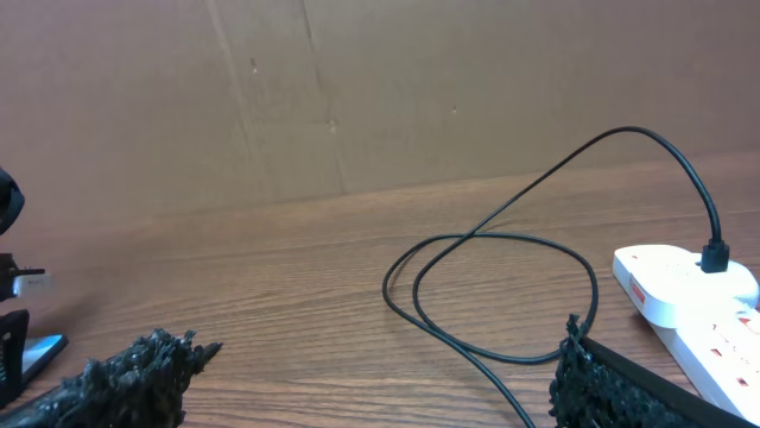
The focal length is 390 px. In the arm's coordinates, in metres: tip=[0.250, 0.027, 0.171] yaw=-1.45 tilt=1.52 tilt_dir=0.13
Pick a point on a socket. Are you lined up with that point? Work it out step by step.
Socket: pixel (689, 291)
Spot straight below the gripper: below the image
Offset right in the image ≈ 0.191 m
Offset up in the image ≈ 0.138 m
Image right, in the arm's axes = (cos(yaw), sin(yaw)) = (cos(-1.45), sin(-1.45)) = (0.121, -0.993)
Image up, in the arm's axes = (-sin(yaw), cos(yaw)) = (0.993, 0.121)
Move = offset right * image right + offset up * image up = 0.191 * (0.121, -0.993) + 0.138 * (0.993, 0.121) = (0.160, -0.173) m
New position = tip + move = (0.250, 0.027) + (0.160, -0.173) = (0.410, -0.146) m
Length of the move = sqrt(0.160^2 + (-0.173)^2) = 0.236 m
Lined up (within 0.02 m)? 0.236 >= 0.02, so no
